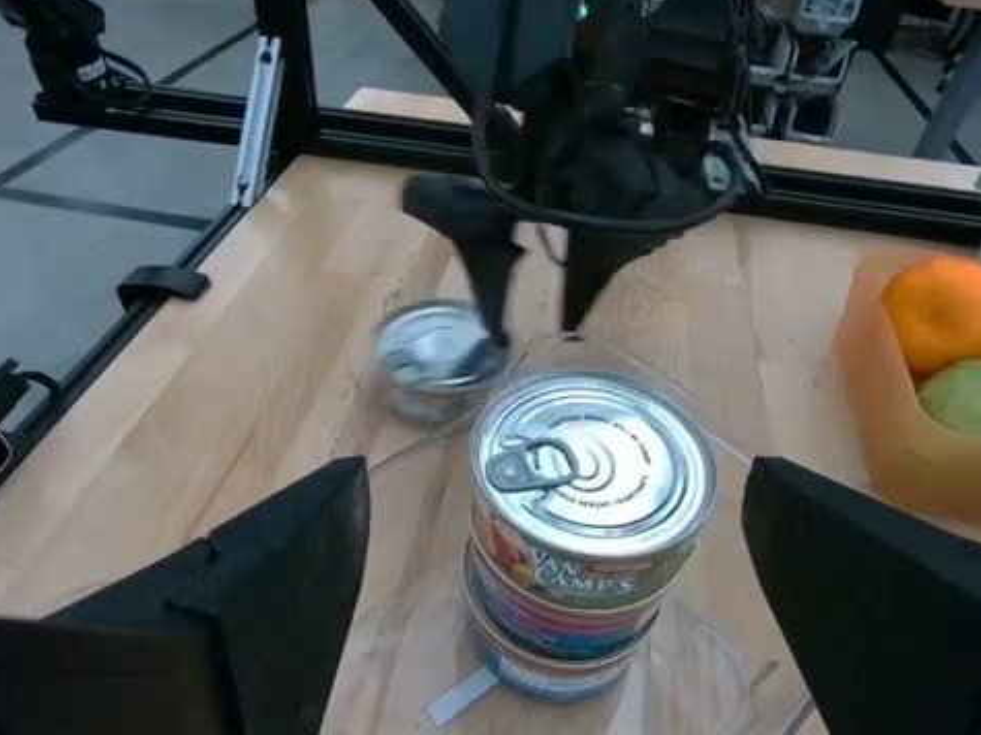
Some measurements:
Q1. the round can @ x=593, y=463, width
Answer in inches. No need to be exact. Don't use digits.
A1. three inches

